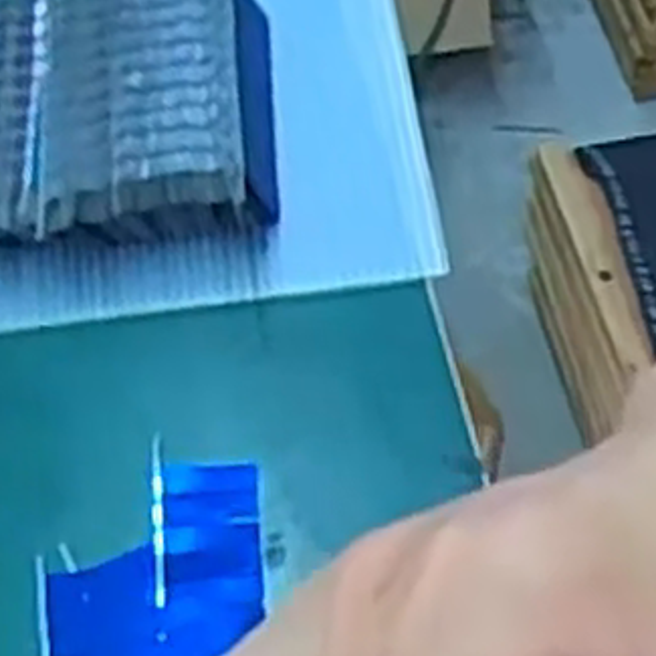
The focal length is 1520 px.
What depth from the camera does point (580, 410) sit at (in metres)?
1.219

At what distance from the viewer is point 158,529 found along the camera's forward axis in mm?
388

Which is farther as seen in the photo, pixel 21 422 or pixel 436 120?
pixel 436 120

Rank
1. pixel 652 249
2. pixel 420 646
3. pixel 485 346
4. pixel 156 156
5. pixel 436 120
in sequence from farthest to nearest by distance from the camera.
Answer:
pixel 436 120, pixel 485 346, pixel 652 249, pixel 156 156, pixel 420 646

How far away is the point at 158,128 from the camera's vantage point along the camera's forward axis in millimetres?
432

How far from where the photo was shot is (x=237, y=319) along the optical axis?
43.3 centimetres

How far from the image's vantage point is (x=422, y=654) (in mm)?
164

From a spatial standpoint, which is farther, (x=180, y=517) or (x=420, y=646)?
(x=180, y=517)

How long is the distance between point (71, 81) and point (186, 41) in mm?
35

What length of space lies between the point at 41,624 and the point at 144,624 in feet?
0.082

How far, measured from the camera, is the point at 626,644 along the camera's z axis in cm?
17.0

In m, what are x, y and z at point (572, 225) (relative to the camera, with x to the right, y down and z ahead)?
(0.184, -0.078, 1.151)

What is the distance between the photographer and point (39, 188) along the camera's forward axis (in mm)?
427

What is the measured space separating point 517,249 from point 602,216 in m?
0.210

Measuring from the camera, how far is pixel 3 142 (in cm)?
44.1

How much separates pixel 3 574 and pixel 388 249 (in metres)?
0.143

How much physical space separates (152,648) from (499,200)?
1.074m

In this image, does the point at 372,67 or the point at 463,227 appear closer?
the point at 372,67

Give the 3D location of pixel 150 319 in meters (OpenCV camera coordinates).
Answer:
(-0.049, -0.002, 0.429)

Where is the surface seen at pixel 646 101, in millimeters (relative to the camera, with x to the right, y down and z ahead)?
(309, -218, 1481)

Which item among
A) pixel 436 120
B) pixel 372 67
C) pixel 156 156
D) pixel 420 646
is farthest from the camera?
pixel 436 120

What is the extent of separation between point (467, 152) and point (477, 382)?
29.1 centimetres

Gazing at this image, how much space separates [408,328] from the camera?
43.5 cm
